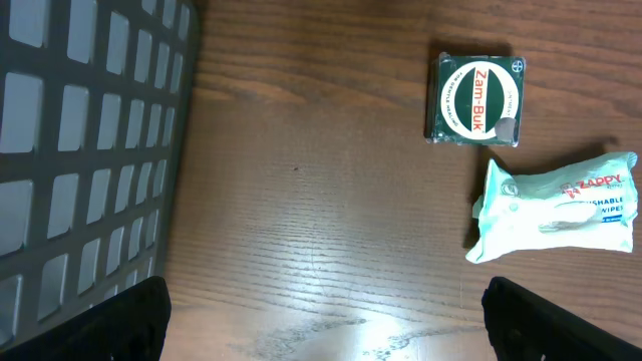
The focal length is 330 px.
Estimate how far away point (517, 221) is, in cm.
23.1
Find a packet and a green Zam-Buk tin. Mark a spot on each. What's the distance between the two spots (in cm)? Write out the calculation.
Packet: at (567, 207), depth ≈ 22.5 cm
Green Zam-Buk tin: at (475, 89), depth ≈ 23.3 cm
Gap in the image plane ≈ 10.4 cm
Depth gap = 23.3 - 22.5 = 0.8 cm
Straight-line distance = √(gap in the image plane² + depth gap²) = √(10.4² + 0.8²) = 10.4 cm
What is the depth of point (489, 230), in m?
0.238
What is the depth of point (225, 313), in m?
0.287
